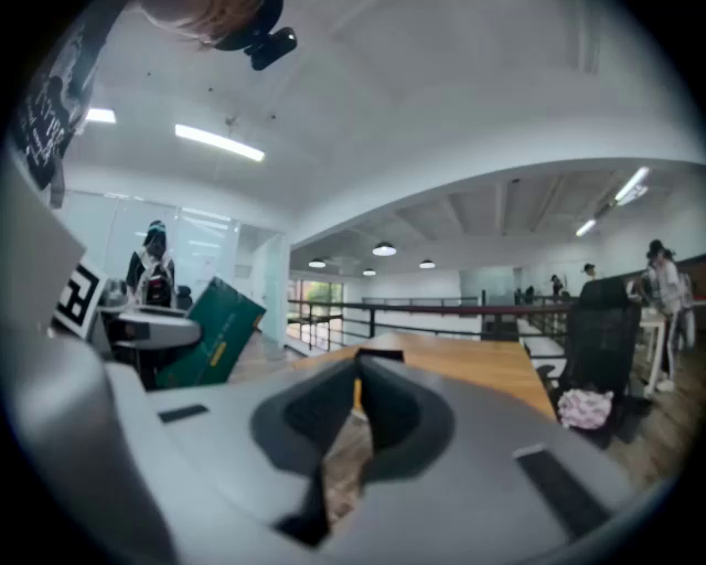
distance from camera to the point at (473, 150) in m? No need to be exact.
Around 1.2 meters.
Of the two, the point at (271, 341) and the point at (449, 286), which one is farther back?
The point at (449, 286), it's more distant.
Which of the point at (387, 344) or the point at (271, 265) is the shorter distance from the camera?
The point at (387, 344), it seems.
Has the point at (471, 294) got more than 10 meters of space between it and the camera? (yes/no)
no
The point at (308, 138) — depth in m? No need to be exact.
Approximately 2.5 meters.
